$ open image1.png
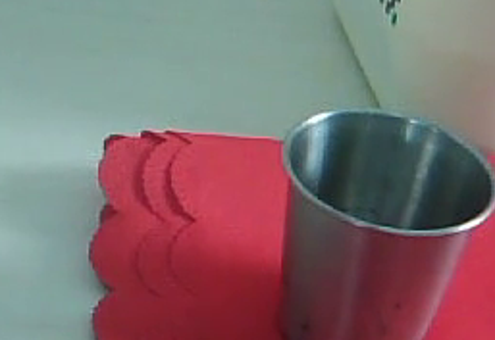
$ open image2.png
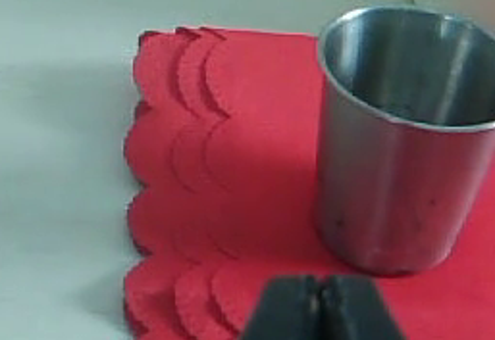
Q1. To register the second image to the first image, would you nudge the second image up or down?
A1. down

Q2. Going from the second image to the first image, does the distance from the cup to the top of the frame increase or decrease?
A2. increase

